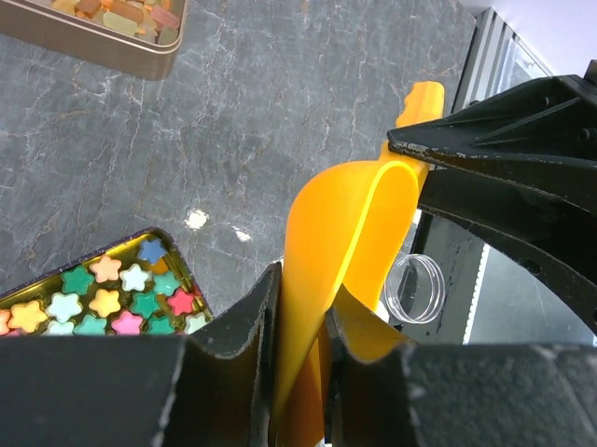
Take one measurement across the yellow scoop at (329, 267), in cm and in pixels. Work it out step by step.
Actual size ≈ 9.3 cm
Opposite edges: (273, 403), (373, 161)
Size in pixels = √((373 - 273)² + (403 - 161)²) = 262 px
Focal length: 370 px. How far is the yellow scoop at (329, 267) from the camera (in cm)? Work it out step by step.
Depth = focal length · actual size / size in pixels = 370 · 9.3 / 262 = 13.1 cm
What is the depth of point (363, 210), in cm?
12.2
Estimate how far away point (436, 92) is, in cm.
21.0
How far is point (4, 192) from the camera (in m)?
0.30
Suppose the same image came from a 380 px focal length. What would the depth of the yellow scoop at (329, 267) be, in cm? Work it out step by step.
Depth = focal length · actual size / size in pixels = 380 · 9.3 / 262 = 13.5 cm
